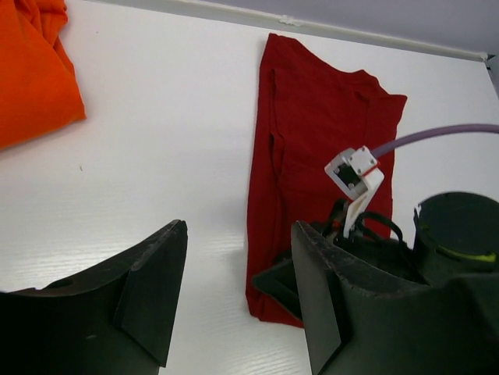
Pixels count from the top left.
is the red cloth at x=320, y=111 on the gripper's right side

yes

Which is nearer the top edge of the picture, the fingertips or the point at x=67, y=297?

the fingertips

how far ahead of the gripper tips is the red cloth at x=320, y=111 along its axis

0.315 m

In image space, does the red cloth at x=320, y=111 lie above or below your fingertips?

above

